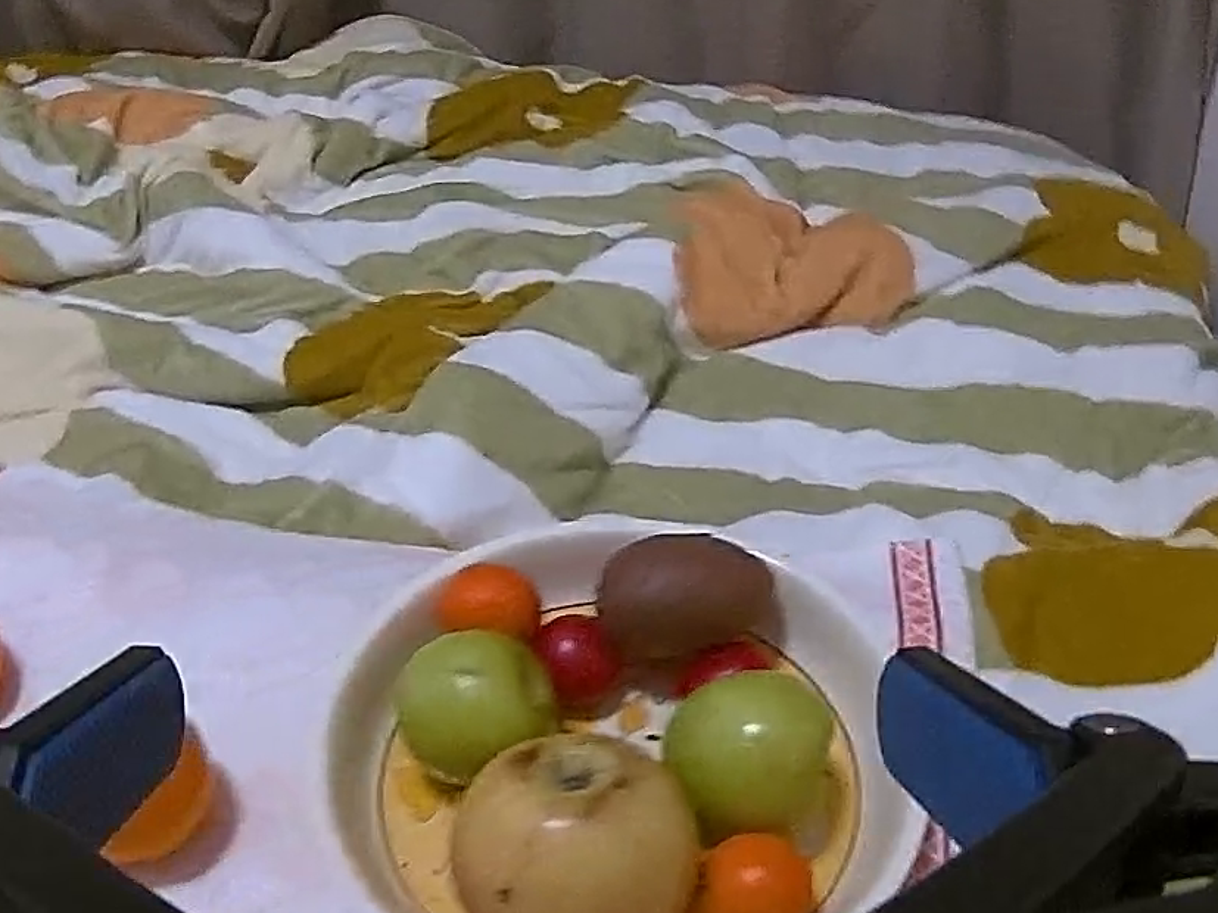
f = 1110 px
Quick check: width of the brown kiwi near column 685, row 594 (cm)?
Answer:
roughly 4 cm
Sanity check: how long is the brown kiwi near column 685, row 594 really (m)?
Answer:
Best guess, 0.06 m.
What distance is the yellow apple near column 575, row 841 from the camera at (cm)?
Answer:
28 cm from the camera.
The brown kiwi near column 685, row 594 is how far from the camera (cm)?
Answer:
Close to 37 cm.
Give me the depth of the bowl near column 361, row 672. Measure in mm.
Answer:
It's about 369 mm away.
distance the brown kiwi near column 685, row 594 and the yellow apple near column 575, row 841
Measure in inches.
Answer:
4 in
